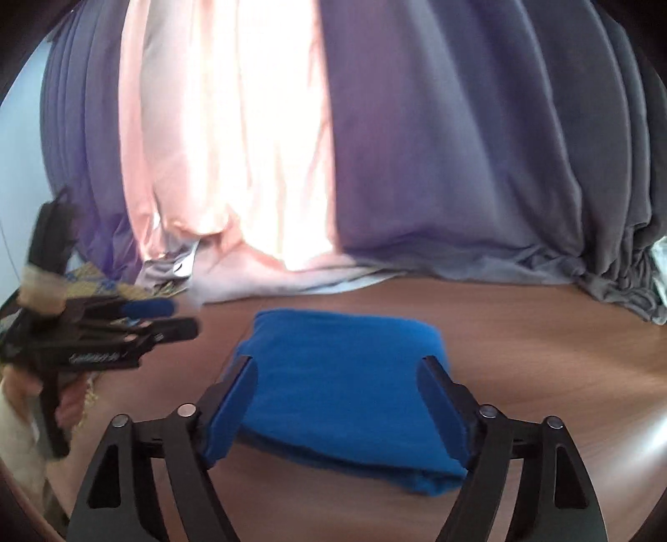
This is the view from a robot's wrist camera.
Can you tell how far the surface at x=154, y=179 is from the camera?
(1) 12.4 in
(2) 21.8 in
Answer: 1
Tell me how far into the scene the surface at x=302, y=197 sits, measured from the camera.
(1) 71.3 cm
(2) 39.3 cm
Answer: 2
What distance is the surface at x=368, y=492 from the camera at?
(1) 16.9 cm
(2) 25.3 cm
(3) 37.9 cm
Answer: 1
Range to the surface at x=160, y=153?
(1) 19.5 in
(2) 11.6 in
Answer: 2
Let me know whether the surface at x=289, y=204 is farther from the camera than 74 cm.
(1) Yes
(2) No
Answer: 2
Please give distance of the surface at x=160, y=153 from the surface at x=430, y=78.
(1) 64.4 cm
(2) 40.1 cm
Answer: 2
